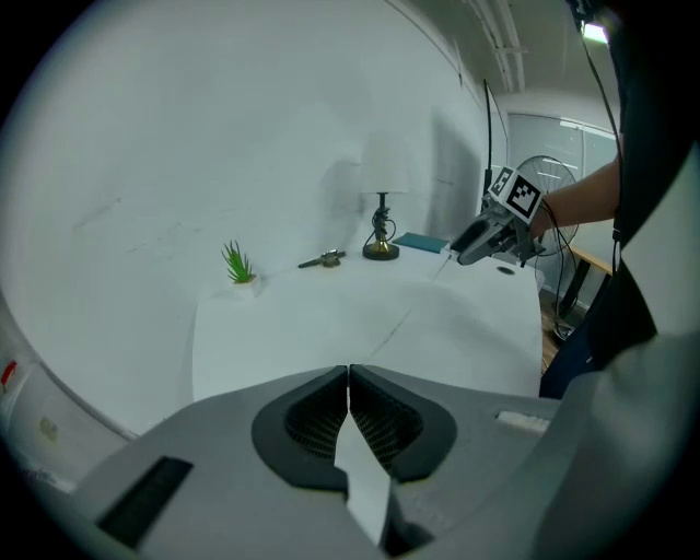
How far away from the viewer does the spot at pixel (321, 160) sit? In m, please.
0.42
How far away from the viewer does the spot at pixel (452, 376) sit? In m, please.
0.18
How far away from the viewer does the spot at pixel (430, 237) sit? In m, please.
0.72
